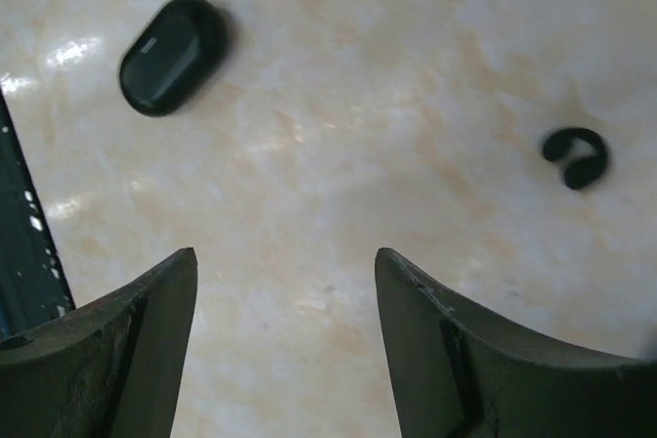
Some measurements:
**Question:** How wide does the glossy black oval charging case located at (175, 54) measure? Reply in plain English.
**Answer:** A gripper closing on the glossy black oval charging case located at (175, 54) needs an opening of about 37 mm.

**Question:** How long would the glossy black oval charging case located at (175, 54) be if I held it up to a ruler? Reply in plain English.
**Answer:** End to end, the glossy black oval charging case located at (175, 54) spans about 65 mm.

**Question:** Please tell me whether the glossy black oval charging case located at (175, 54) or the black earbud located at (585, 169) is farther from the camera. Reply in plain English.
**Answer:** Between the glossy black oval charging case located at (175, 54) and the black earbud located at (585, 169), the more distant from the lens is the glossy black oval charging case.

